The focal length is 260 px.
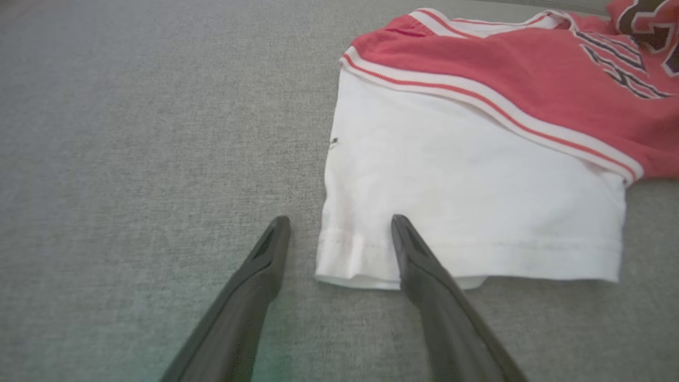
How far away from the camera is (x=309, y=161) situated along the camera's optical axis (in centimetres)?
11.9

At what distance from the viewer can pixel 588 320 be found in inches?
3.59

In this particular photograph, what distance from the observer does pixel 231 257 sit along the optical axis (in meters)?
0.097

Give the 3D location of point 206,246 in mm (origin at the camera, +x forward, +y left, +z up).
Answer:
(98, 50, -17)

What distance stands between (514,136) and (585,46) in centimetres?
10.0

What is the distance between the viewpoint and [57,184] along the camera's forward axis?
0.109m

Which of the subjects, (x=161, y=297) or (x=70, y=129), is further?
(x=70, y=129)

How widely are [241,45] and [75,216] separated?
13.7 cm

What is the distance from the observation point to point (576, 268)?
0.091 metres

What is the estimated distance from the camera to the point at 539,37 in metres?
0.153

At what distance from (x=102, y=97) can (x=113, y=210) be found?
0.269ft

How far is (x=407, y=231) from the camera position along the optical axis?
93 millimetres

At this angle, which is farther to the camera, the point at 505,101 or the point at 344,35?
the point at 344,35

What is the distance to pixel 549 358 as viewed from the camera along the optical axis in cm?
8.5

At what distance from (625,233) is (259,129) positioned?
17.4 cm

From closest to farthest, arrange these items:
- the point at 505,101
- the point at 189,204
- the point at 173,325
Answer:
the point at 173,325 → the point at 189,204 → the point at 505,101

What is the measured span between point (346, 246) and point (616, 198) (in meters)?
0.114

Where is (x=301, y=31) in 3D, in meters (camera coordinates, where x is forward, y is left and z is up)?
(0.185, 0.027, 0.123)

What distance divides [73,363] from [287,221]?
0.083 meters

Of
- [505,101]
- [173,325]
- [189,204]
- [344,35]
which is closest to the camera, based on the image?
[173,325]

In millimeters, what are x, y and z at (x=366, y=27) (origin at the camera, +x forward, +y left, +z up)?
(192, -21, 131)

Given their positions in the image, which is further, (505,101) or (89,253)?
(505,101)

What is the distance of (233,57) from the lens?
0.162 m
